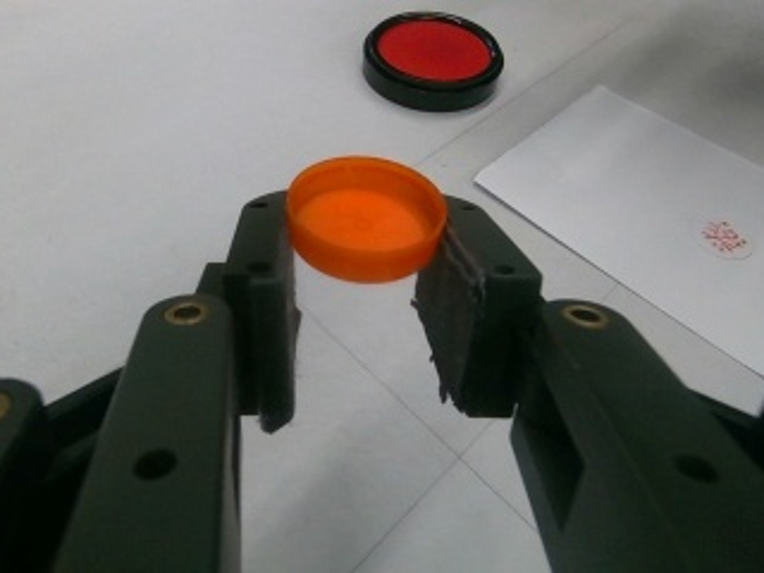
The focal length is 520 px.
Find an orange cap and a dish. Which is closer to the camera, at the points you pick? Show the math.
Orange cap: at (366, 216), depth ≈ 10.8 cm
Dish: at (435, 58), depth ≈ 25.1 cm
Comparison: 10.8 < 25.1
Answer: orange cap
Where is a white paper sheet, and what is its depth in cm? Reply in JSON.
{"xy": [655, 228], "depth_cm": 20.7}
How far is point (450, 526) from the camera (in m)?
0.141
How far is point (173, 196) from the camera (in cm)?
20.9
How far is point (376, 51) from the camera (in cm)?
25.1
